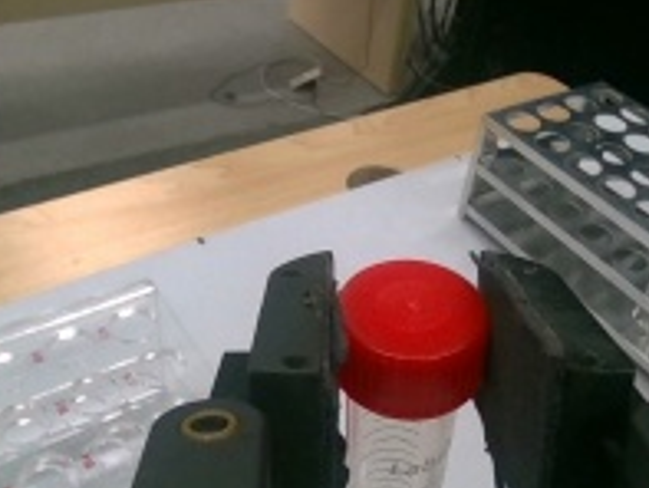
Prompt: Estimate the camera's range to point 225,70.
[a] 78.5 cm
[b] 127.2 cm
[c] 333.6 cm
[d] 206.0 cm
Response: [d] 206.0 cm

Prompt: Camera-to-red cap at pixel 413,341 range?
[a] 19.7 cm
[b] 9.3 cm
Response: [b] 9.3 cm

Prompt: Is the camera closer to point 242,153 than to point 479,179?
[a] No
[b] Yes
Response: [a] No

